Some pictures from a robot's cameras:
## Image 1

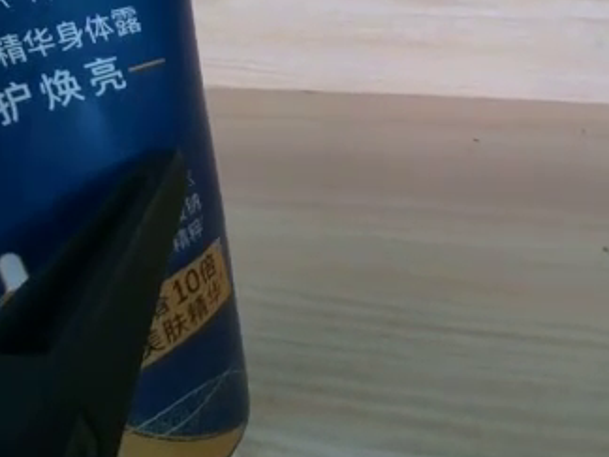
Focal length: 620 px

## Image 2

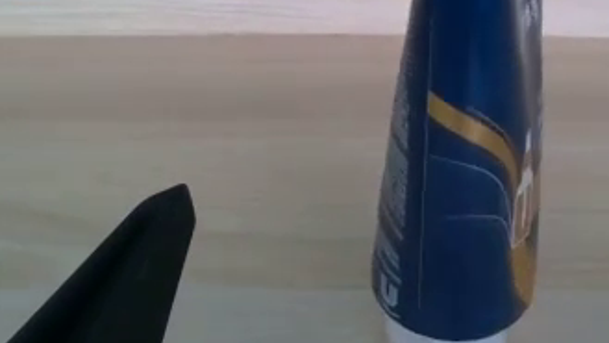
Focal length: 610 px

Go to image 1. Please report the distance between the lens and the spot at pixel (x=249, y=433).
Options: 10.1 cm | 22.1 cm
22.1 cm
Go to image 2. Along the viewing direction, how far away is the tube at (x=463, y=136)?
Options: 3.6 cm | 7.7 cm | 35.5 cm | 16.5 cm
16.5 cm
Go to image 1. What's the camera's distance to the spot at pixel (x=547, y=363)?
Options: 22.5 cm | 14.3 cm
22.5 cm
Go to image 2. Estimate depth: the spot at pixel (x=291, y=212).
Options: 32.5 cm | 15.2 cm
32.5 cm
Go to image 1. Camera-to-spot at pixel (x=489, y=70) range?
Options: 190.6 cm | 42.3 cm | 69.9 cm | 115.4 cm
42.3 cm
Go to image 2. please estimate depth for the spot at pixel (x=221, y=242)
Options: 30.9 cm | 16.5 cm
30.9 cm
